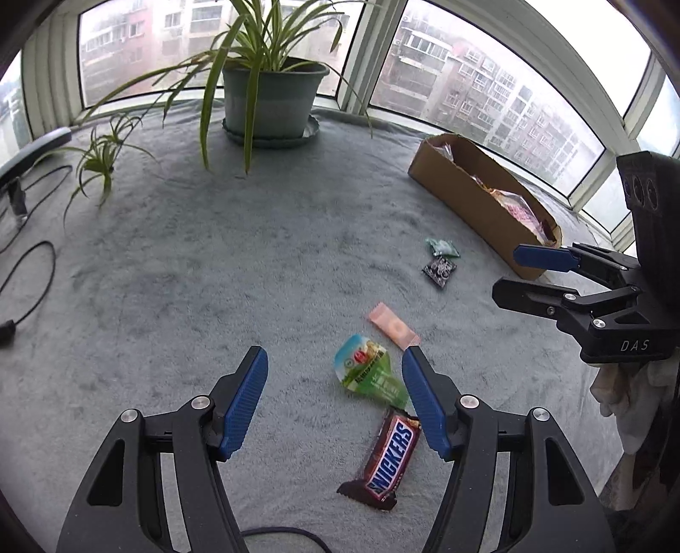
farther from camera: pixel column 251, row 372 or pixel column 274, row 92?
Pixel column 274, row 92 is further.
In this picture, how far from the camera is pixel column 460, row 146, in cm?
Roughly 40.3 cm.
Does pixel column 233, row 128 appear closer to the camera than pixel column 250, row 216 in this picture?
no
